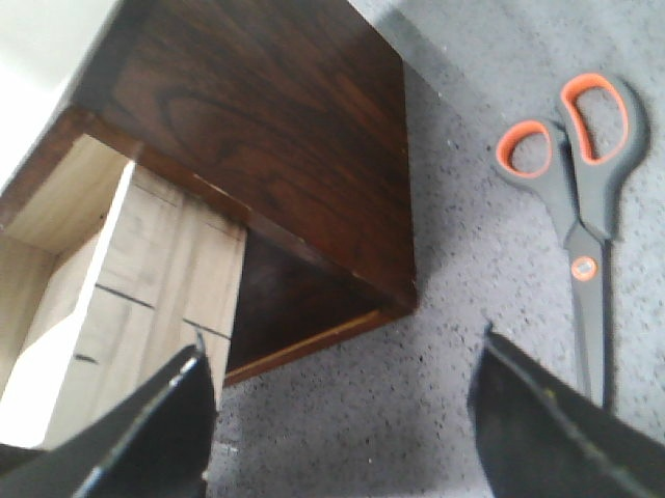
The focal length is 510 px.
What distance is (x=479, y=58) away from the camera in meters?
0.395

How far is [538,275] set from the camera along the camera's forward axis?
0.267 m

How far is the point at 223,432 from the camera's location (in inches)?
15.63

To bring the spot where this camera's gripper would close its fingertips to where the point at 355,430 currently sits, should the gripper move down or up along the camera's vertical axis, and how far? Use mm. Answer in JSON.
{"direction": "down", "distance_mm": 83}

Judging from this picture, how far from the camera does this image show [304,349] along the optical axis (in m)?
0.361

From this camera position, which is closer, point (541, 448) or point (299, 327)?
point (541, 448)

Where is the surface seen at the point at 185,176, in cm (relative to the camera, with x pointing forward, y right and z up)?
(21.1, -5.9, 2.5)

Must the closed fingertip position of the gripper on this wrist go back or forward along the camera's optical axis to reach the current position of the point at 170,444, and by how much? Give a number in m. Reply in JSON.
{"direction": "back", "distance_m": 0.029}

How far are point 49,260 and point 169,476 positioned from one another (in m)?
0.418

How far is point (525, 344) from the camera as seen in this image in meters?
0.254

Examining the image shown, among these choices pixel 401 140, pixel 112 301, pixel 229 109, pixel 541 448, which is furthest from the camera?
pixel 401 140

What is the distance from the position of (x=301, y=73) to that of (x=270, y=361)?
20.6 centimetres

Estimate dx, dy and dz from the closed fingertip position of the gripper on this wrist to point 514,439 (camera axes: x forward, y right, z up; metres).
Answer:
(-0.031, 0.028, -0.001)

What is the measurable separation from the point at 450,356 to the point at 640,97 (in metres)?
0.172

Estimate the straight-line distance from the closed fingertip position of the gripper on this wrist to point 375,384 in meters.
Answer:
0.205

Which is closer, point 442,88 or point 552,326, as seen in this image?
point 552,326

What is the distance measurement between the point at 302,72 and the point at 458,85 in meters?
0.150

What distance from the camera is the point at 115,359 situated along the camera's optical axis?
0.164 m

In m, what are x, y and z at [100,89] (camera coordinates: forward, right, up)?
(0.188, -0.083, 0.054)

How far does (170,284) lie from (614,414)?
0.184 metres

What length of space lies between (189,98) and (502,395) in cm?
18.1

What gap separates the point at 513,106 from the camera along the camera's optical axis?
0.343 meters

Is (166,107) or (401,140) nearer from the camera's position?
(166,107)

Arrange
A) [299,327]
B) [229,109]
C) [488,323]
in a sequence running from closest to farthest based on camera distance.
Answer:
[229,109], [488,323], [299,327]

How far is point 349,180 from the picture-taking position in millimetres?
309

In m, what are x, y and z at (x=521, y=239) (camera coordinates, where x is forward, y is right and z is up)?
(0.286, 0.107, -0.001)

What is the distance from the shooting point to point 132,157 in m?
0.200
